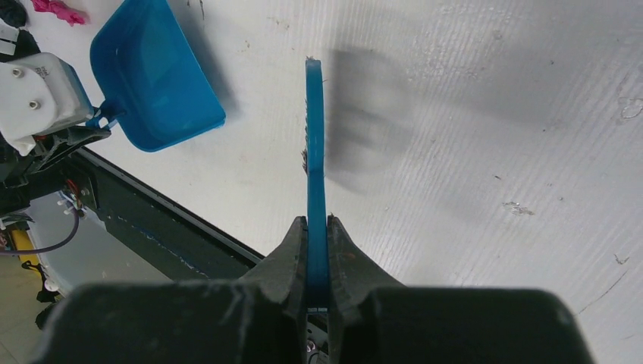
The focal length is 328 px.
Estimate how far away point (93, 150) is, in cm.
48.3
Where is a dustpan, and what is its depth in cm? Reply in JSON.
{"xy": [156, 75], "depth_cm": 32.5}
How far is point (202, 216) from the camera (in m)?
0.397
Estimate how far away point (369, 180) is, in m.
0.257
